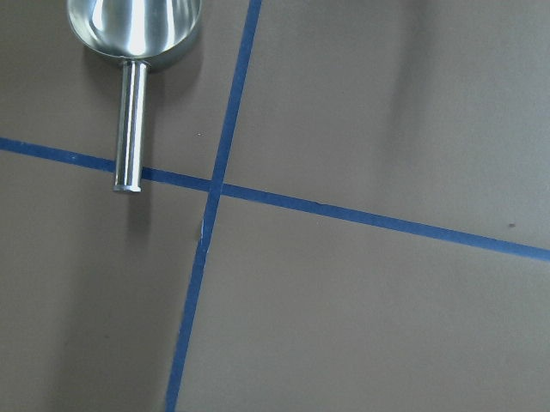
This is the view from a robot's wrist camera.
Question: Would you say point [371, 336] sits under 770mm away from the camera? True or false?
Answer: true

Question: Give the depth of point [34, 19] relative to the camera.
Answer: about 325mm

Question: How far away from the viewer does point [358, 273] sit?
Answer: about 337mm

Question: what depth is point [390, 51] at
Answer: about 342mm

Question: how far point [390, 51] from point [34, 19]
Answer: about 298mm

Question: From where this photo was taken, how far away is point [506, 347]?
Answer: about 343mm

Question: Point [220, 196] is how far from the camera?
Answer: about 332mm

